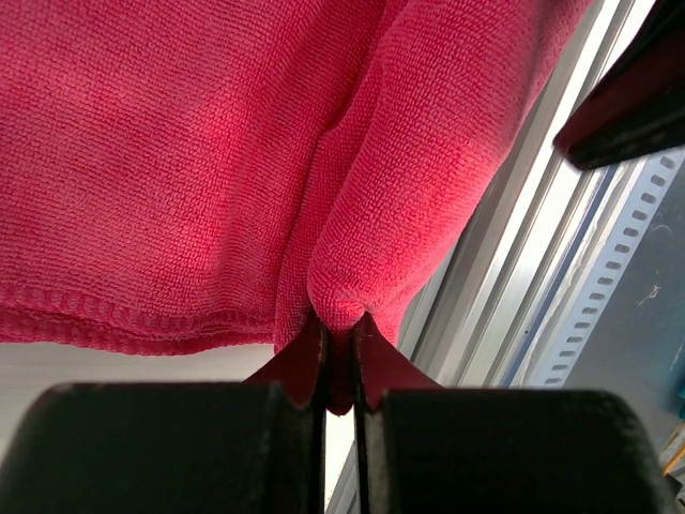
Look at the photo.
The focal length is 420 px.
depth reading for the spot at (446,318): 23.4 cm
the spot at (316,248) vs the spot at (490,380) closest: the spot at (316,248)
additional distance the spot at (645,266) beyond the spot at (77,55): 18.9 cm
closer: the spot at (412,183) or the spot at (181,368): the spot at (412,183)
